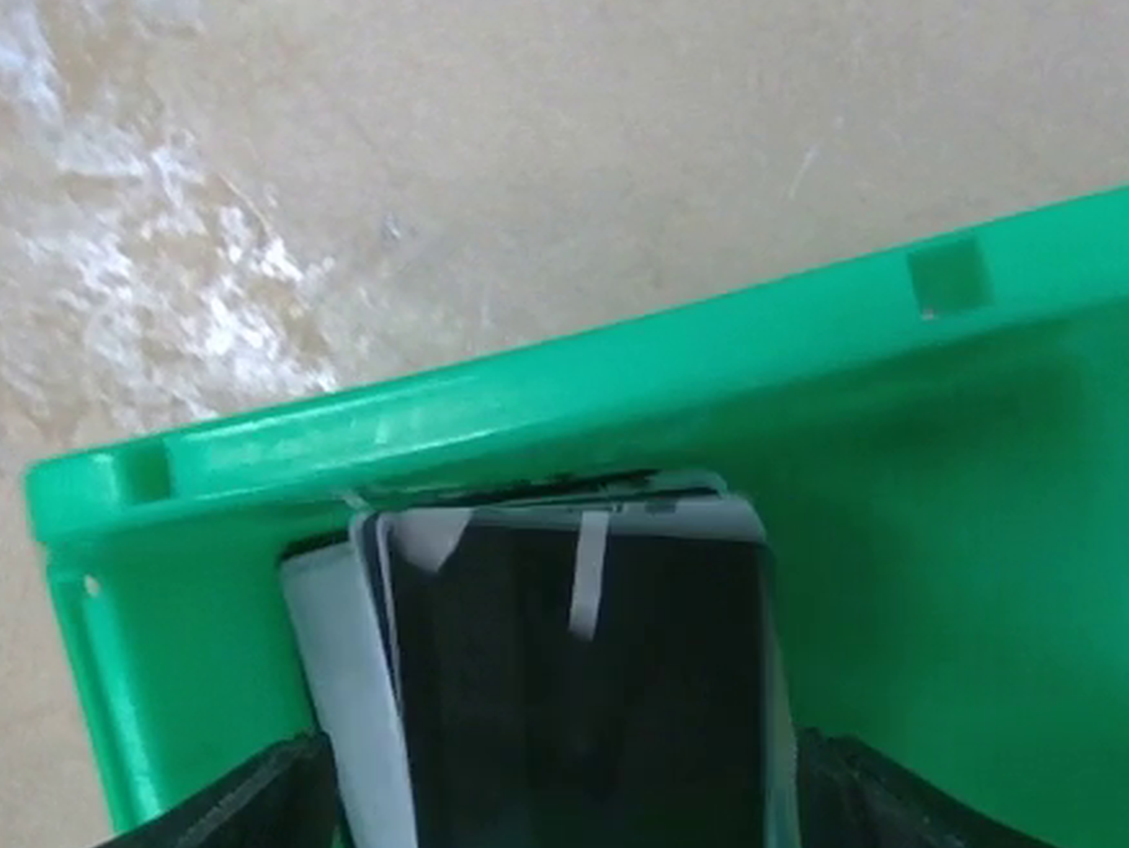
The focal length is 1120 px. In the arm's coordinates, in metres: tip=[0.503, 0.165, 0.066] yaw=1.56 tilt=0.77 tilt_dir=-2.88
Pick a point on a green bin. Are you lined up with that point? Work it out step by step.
Green bin: pixel (1050, 416)
Going straight down, the gripper lands at: (585, 768)
Error right in the picture ≈ 0.066 m
Error up in the picture ≈ 0.051 m
Picture right, in the arm's axes = (cos(yaw), sin(yaw)) = (cos(1.56), sin(1.56)) = (0.011, 1.000)
Picture up, in the arm's axes = (-sin(yaw), cos(yaw)) = (-1.000, 0.011)
Move = error right × picture right + error up × picture up = 0.066 × (0.011, 1.000) + 0.051 × (-1.000, 0.011) = (-0.050, 0.067) m
Goal = tip + move = (0.503, 0.165) + (-0.050, 0.067) = (0.453, 0.232) m
Length of the move = √((-0.050)² + 0.067²) = 0.084 m
Lined up (within 0.02 m)? 0.084 ≥ 0.02, so no
